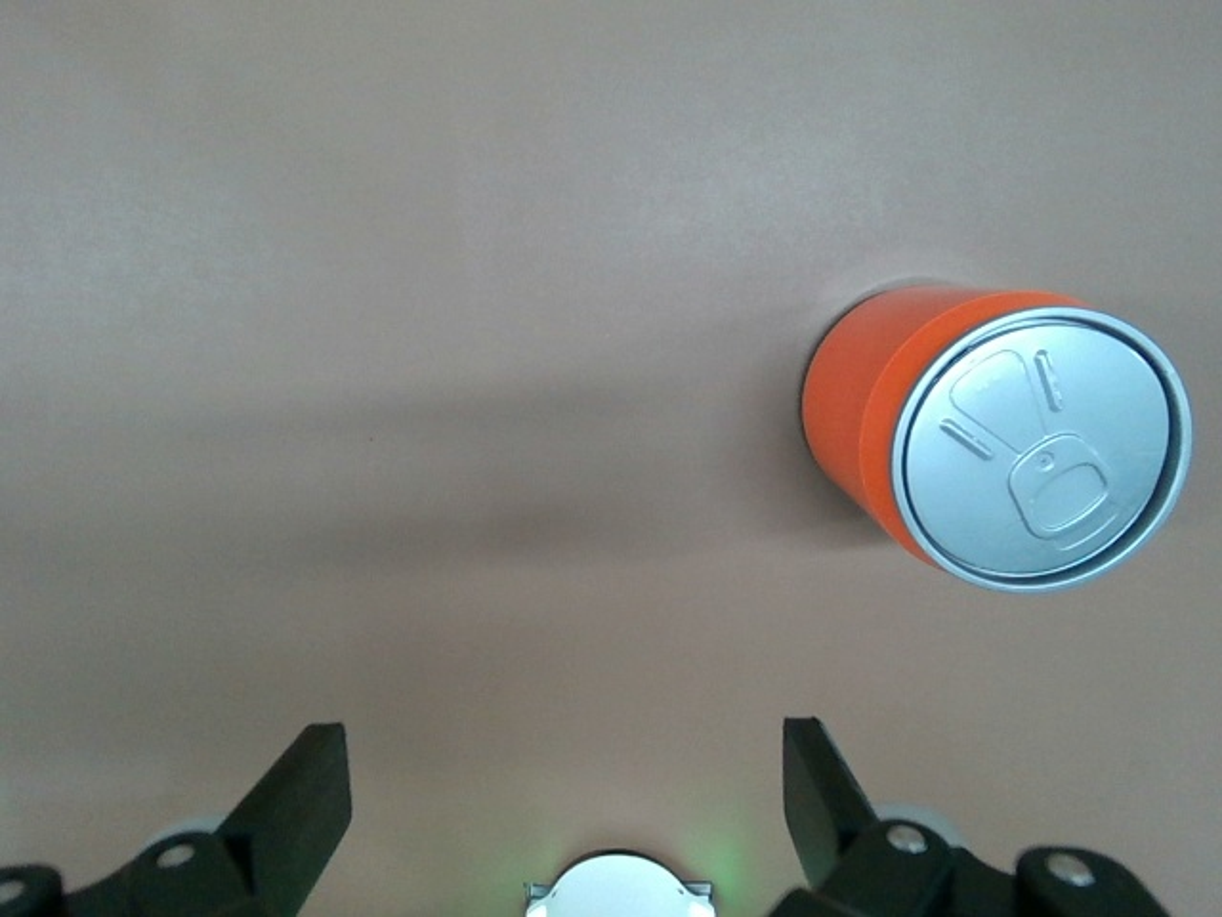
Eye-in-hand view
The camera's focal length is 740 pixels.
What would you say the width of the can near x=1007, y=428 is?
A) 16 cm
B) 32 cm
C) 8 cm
A
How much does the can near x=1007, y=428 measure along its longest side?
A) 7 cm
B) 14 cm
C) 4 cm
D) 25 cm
D
